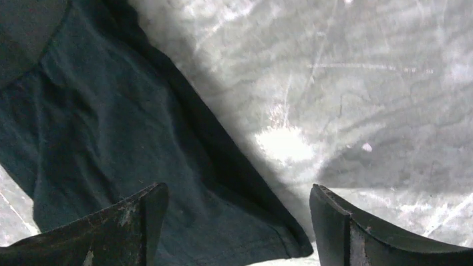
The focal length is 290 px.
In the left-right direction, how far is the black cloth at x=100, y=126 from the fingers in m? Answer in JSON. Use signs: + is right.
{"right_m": -0.083}
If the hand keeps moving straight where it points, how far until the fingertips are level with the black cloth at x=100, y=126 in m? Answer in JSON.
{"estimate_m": 0.040}
